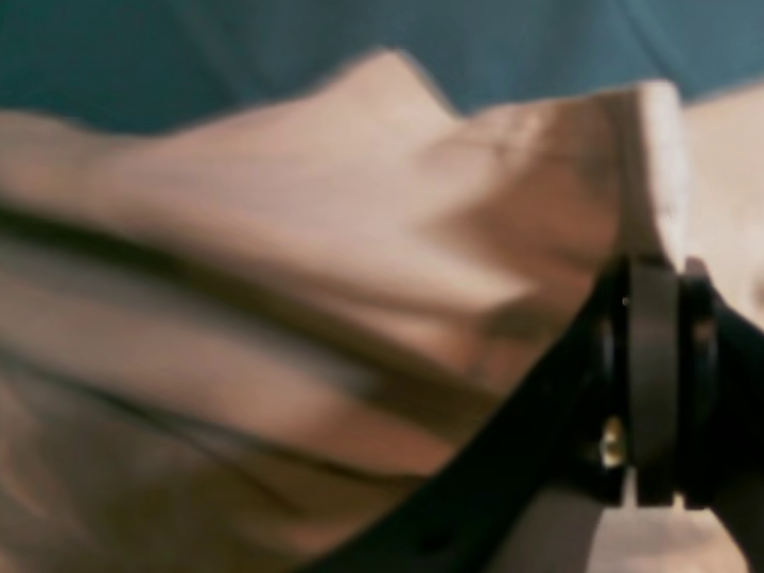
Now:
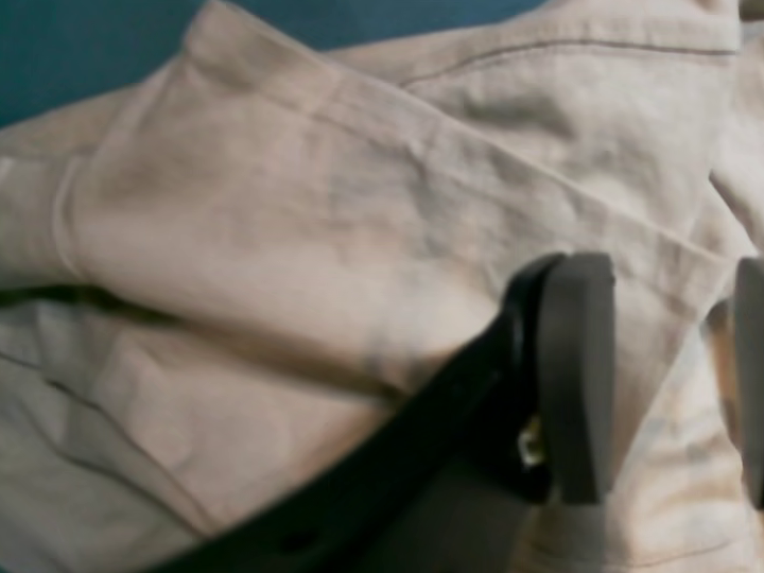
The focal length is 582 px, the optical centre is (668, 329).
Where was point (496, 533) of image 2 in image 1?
on the gripper
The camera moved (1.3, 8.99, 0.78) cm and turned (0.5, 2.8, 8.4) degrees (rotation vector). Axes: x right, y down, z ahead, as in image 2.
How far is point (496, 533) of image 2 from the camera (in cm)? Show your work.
In image 1: it moves with the camera, so can't triangulate
Depth ≈ 8.5 cm
